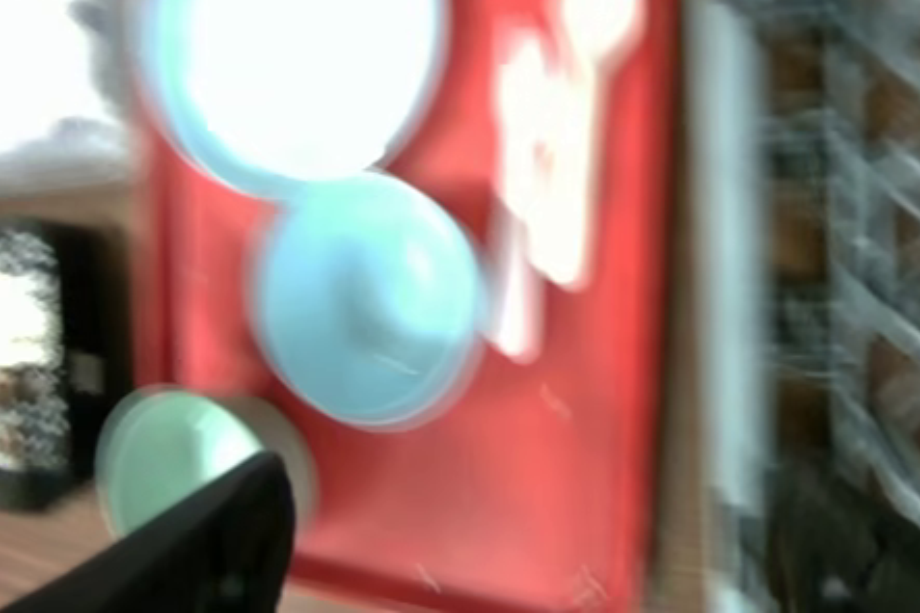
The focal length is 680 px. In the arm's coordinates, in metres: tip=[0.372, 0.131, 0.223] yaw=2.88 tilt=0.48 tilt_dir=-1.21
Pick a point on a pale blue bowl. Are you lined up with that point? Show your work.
Pale blue bowl: pixel (366, 273)
Where the gripper would land: (678, 294)
Offset right in the picture ≈ -0.165 m
Offset up in the picture ≈ 0.004 m
Picture right, in the arm's axes = (cos(yaw), sin(yaw)) = (cos(2.88), sin(2.88)) = (-0.966, 0.259)
Picture up, in the arm's axes = (-sin(yaw), cos(yaw)) = (-0.259, -0.966)
Move = offset right × picture right + offset up × picture up = -0.165 × (-0.966, 0.259) + 0.004 × (-0.259, -0.966) = (0.158, -0.047) m
Goal = tip + move = (0.372, 0.131) + (0.158, -0.047) = (0.530, 0.084) m
Length of the move = √(0.158² + (-0.047)²) = 0.165 m
Lined up (within 0.02 m)? 0.165 ≥ 0.02, so no
